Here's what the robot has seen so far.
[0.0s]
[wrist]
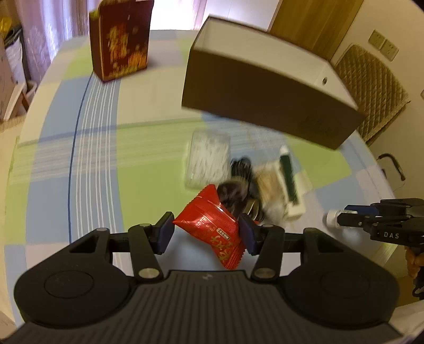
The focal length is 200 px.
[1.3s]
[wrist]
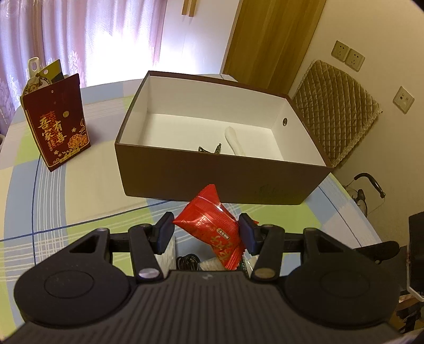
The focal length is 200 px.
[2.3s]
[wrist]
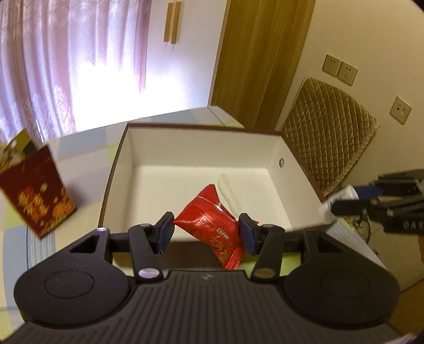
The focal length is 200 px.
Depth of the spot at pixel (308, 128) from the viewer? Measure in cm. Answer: Its depth is about 83.8 cm.
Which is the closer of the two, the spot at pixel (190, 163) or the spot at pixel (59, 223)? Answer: Looks like the spot at pixel (59, 223).
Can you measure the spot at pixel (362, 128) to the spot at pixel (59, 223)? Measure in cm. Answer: They're about 101.2 cm apart.
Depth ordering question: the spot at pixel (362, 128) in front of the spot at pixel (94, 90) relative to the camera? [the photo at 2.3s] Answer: yes
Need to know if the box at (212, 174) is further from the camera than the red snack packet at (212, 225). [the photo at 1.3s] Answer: yes
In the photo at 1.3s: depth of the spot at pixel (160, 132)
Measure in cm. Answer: 43.0 cm from the camera.
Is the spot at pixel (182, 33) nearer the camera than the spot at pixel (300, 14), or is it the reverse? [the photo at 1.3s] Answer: Pretty sure it's the spot at pixel (300, 14).
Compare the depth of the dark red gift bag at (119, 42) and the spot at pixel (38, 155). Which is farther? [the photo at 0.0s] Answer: I think the dark red gift bag at (119, 42).
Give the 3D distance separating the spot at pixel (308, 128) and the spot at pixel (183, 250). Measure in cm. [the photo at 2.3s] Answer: Around 85.1 cm, point to point.
